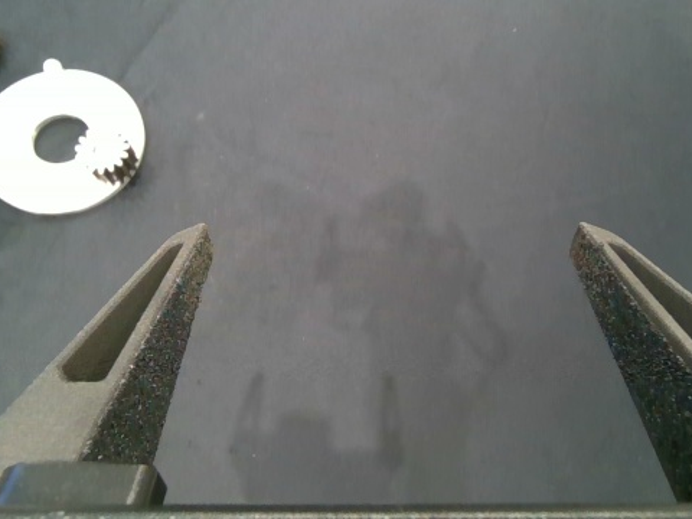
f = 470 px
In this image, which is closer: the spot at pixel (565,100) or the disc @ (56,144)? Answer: disc @ (56,144)
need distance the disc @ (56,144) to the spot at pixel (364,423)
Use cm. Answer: 36.3
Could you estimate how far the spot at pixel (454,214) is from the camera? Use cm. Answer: 43.8
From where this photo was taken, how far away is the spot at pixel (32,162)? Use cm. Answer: 40.5
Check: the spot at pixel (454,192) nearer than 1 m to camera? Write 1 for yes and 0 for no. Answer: 1
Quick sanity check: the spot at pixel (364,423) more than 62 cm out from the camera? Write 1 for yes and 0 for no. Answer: 0
